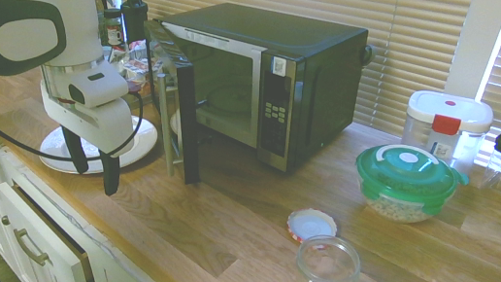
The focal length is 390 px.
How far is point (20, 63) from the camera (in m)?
0.435
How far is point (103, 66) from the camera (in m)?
0.537
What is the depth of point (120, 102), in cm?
52.5
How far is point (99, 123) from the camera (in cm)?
50.7
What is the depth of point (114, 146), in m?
0.522
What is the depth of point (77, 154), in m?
0.647
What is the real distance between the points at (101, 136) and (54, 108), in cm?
12.9
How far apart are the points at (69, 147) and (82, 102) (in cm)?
17.5
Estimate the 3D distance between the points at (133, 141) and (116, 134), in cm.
3.1
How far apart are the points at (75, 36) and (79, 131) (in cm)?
14.9
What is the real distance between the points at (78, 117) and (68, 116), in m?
0.031
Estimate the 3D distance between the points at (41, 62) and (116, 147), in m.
0.140
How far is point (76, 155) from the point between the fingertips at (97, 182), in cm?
5.7
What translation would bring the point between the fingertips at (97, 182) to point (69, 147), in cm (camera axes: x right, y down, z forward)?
-4.5, -5.8, -0.4
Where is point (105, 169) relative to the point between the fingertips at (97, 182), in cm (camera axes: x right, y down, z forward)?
3.4, -2.7, -6.7
